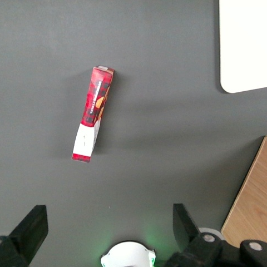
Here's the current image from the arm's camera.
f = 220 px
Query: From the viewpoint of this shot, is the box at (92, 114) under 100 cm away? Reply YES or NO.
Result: YES
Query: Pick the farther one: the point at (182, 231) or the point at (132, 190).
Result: The farther one is the point at (132, 190).
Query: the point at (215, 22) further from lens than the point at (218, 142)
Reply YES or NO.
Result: NO
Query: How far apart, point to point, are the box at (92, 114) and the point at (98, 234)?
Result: That's roughly 43.0 cm.
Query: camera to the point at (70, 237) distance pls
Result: It's roughly 68.6 cm from the lens.
